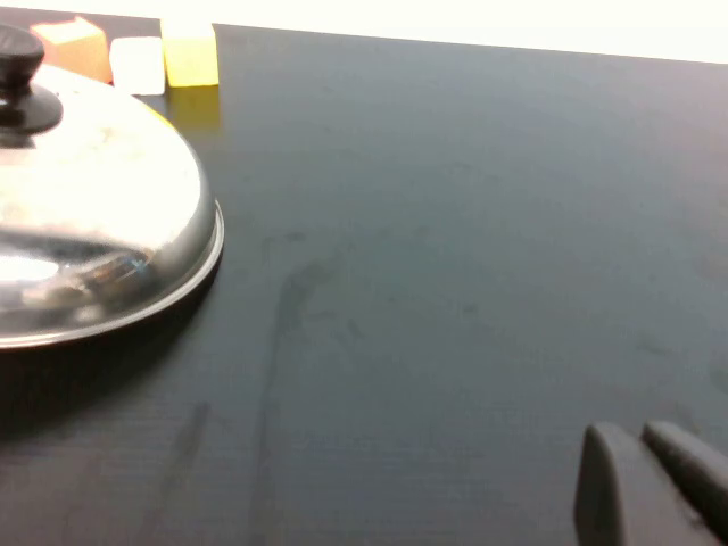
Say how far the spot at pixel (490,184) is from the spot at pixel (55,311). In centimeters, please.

about 27.7 cm

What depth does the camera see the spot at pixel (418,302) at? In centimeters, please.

about 34.6 cm

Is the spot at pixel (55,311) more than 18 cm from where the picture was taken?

yes

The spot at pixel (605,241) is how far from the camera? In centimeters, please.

about 40.6 cm

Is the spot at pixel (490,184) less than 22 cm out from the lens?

no

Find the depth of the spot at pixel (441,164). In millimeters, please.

about 459 mm

